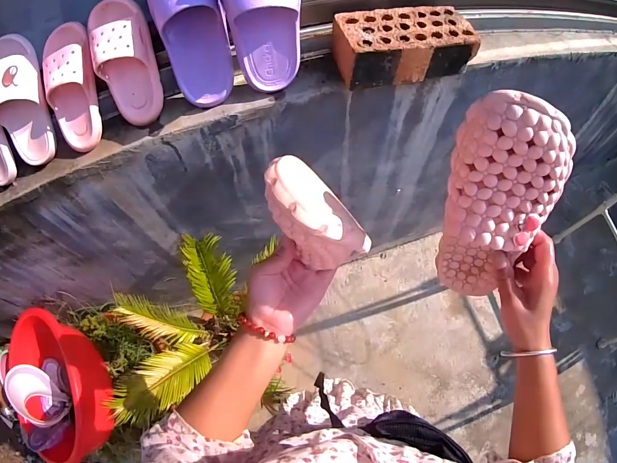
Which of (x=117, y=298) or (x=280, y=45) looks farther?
(x=117, y=298)

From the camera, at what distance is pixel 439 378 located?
1.34 meters

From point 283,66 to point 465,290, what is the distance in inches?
16.07

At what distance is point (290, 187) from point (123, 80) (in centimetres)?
38.7

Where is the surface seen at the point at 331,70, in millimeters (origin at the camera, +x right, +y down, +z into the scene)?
(35, -265, 539)

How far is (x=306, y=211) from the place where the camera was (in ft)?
0.91

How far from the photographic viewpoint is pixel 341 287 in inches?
59.17

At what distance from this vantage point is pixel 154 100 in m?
0.49

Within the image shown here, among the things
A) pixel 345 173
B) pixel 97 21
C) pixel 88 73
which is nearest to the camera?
pixel 97 21

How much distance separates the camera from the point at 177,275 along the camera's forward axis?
1075 millimetres

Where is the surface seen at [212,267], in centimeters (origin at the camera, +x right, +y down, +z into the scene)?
(-26.5, 10.0, 94.7)

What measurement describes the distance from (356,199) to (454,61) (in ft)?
1.64

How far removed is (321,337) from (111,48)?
4.229 feet

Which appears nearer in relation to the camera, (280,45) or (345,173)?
(280,45)

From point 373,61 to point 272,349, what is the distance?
0.41m

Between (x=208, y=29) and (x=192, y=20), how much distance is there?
0.03m

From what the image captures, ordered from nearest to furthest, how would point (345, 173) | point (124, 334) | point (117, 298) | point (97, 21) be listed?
point (97, 21) < point (345, 173) < point (117, 298) < point (124, 334)

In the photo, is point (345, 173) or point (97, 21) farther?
point (345, 173)

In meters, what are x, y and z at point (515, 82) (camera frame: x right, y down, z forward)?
(0.464, -0.330, 0.644)

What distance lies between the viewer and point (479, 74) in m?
0.59

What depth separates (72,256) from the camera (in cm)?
76.8

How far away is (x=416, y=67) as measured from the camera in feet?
1.62

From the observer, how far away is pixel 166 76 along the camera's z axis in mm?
518
